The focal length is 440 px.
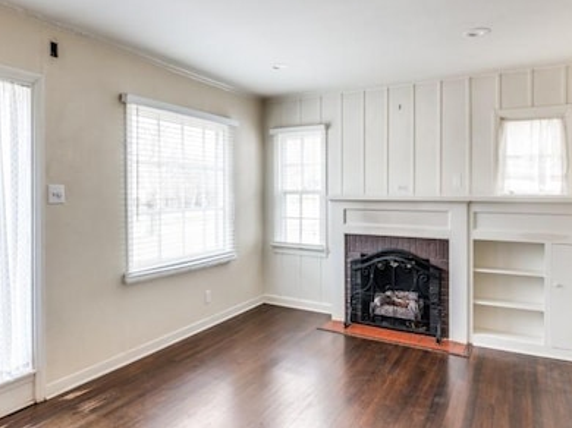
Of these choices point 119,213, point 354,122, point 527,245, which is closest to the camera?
point 119,213

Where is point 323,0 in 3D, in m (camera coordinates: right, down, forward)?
(0.22, -1.33, 2.82)

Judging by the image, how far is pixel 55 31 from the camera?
3.05 m

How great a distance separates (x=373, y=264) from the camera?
4746 millimetres

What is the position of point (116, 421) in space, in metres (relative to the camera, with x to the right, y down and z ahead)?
(-1.09, 1.33, 2.76)

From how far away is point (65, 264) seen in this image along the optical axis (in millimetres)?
3144

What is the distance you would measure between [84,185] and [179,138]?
1201 mm

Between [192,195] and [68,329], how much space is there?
178 cm

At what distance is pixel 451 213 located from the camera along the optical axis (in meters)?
4.38

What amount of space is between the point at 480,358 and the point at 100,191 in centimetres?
354

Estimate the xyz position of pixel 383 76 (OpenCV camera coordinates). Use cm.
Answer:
(99, -141, 468)

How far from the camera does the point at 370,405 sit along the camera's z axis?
10.1 feet

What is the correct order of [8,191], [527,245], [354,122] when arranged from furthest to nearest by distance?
[354,122], [527,245], [8,191]

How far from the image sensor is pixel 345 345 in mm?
4294

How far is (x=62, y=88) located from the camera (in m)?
3.12

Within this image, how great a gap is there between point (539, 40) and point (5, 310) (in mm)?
4393

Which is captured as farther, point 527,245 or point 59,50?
point 527,245

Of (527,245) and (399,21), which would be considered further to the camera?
(527,245)

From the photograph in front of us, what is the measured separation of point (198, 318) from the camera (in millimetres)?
4564

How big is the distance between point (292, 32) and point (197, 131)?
1.57 m

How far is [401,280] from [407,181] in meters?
1.09

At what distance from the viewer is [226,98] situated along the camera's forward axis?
195 inches
